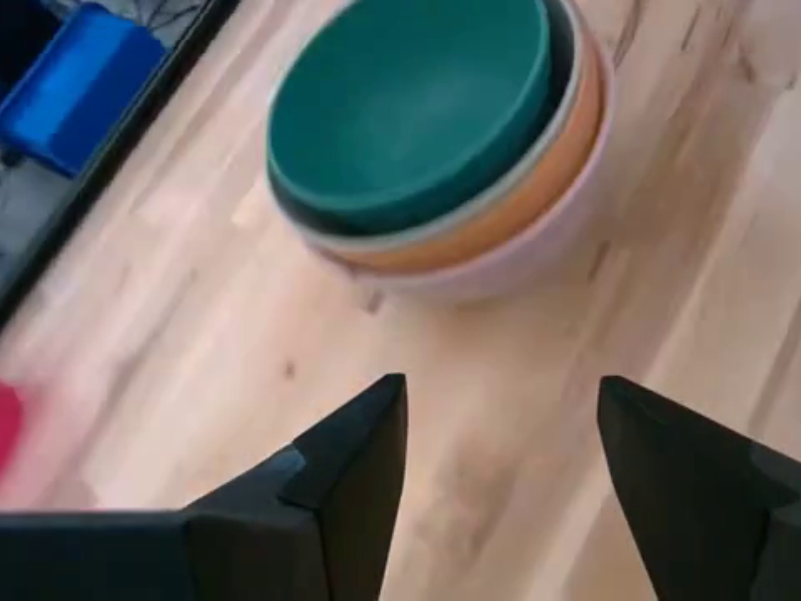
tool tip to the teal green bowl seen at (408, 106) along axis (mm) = 212
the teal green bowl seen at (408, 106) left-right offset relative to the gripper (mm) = left 38
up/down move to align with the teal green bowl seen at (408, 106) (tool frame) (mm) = up 58
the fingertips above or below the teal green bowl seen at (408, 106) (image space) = below
